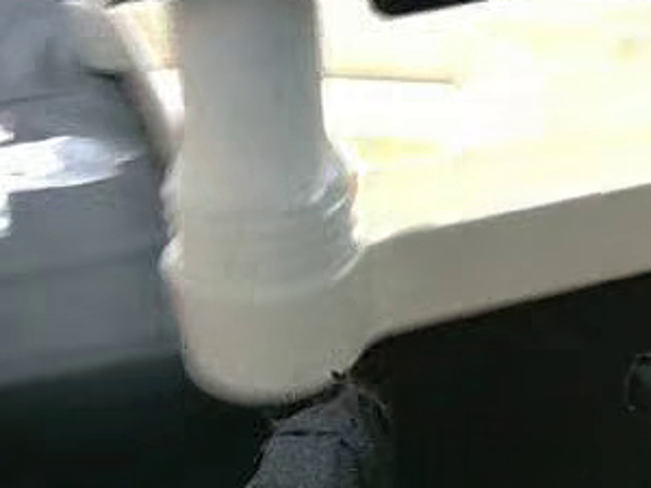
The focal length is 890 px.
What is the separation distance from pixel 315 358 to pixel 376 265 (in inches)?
1.27

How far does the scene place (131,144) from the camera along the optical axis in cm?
39.6

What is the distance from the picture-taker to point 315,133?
0.789 feet

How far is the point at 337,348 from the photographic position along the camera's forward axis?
0.851ft

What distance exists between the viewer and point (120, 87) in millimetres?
459

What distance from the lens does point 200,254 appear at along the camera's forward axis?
0.249 metres

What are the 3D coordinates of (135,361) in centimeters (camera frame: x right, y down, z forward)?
(-5.4, 3.4, 26.9)

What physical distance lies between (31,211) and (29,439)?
10.1 cm

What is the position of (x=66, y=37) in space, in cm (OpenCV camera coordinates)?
(-14.1, -11.3, 53.3)

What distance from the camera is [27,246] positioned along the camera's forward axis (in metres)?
0.317

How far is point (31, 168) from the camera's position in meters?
0.375

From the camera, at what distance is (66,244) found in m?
0.318

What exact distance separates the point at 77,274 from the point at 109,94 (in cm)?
17.1

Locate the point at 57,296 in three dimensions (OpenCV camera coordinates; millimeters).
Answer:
(-80, 16, 288)

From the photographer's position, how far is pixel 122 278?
296mm
